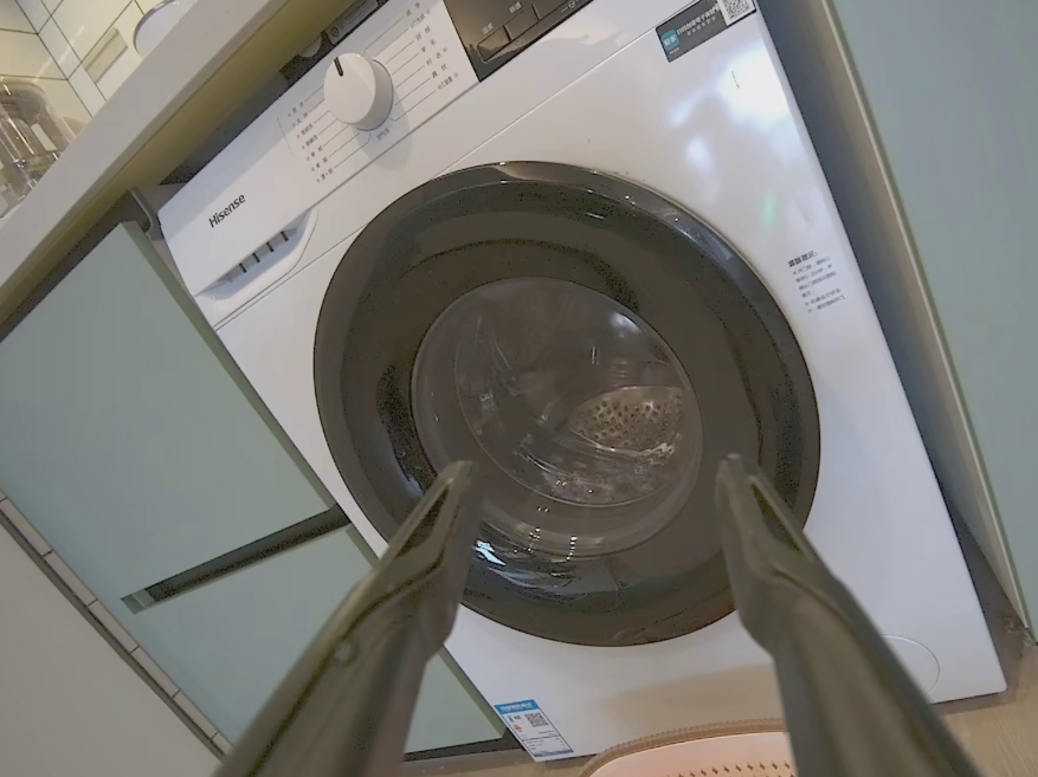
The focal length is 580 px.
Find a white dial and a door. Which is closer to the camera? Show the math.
White dial: pixel (359, 90), depth ≈ 46.8 cm
Door: pixel (566, 401), depth ≈ 57.6 cm
Compare the depths: 46.8 < 57.6
Closer to the camera: white dial
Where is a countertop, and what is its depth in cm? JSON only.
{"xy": [110, 157], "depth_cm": 51.6}
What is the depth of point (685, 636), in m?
0.65
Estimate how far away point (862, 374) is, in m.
0.48
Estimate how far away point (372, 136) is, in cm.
49.5
